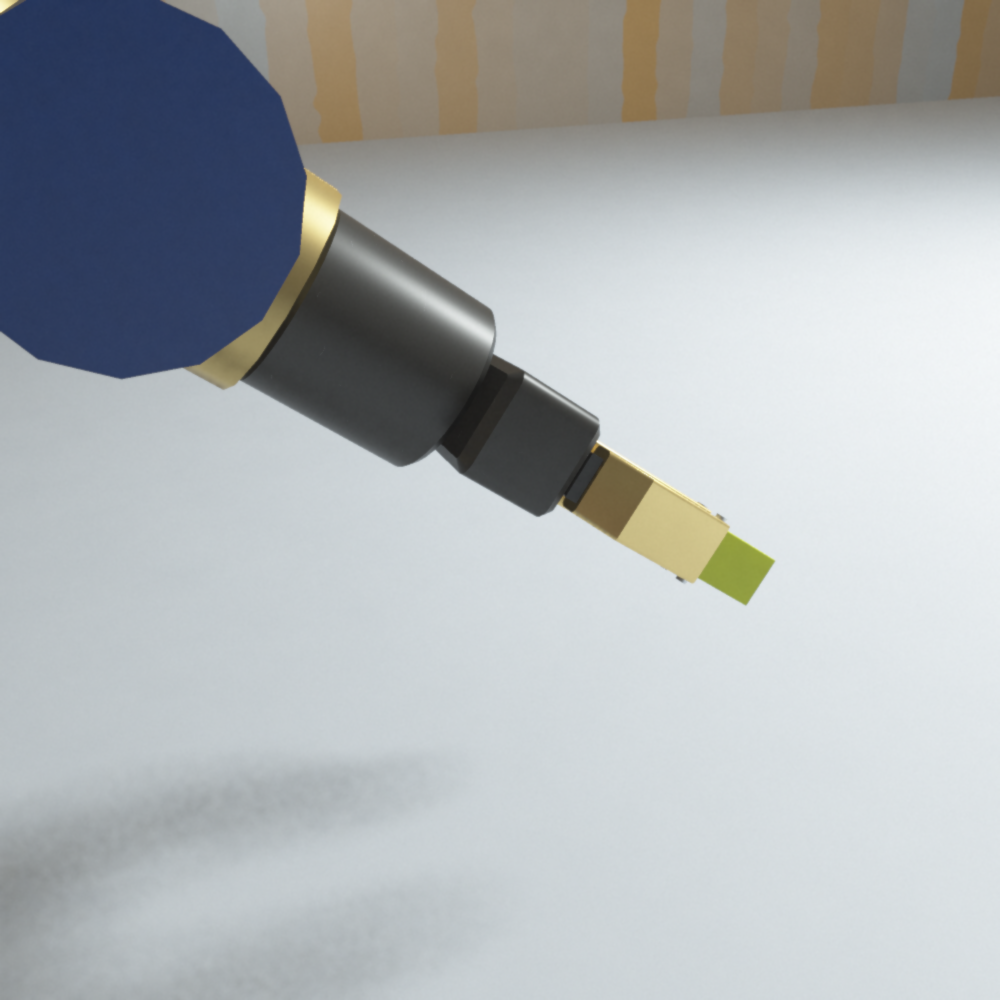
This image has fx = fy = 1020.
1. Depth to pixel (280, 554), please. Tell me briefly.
27.2 inches, roughly.
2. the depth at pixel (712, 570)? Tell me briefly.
Looks like 15.7 inches.
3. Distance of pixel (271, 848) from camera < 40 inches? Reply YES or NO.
YES.
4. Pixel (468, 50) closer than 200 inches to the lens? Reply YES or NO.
YES.
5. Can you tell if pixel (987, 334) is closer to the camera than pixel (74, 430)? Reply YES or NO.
NO.
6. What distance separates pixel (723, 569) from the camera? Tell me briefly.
Roughly 15.8 inches from the viewpoint.
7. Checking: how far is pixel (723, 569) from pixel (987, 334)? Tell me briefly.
About 34.0 inches.
